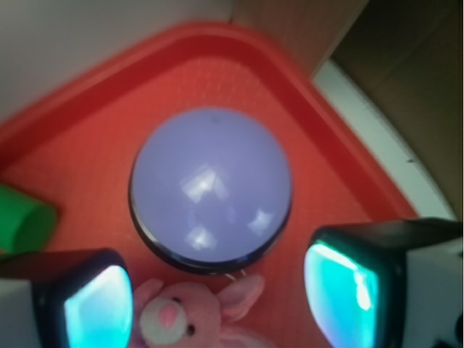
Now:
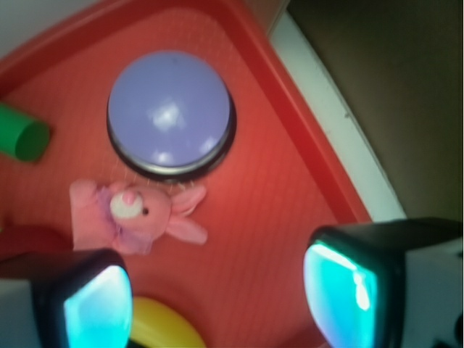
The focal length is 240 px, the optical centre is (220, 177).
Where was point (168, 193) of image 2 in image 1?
[213, 289]
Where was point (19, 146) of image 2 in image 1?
[18, 241]
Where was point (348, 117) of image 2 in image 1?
[411, 161]
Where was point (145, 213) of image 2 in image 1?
[190, 333]
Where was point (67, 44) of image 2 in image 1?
[77, 107]
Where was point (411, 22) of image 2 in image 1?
out of view
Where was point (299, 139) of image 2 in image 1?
[367, 197]
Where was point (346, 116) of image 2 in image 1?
[409, 161]
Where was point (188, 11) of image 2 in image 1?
[214, 60]
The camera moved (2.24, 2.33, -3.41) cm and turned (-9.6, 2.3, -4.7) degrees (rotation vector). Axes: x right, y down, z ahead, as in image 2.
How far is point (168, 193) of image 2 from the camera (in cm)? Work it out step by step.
In image 1: (213, 289)
Lens distortion: small
Corrected for the turn = (213, 289) rotated by (9.6, -2.3, 4.7) degrees = (197, 242)
Shift in y = 242 - 193 = 49 px
Pixels from centre = 242 - 177 = 65 px
Depth = (focal length * move down - pixels from centre * move ahead) / shift = (240 * 2.33 - 65 * (-3.41)) / 49 = (559.2 - (-221.65)) / 49 = 780.85 / 49 = 15.9 cm
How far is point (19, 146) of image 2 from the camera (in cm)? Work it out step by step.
In image 1: (18, 241)
Lens distortion: too large to triangulate
Depth: about 13.8 cm
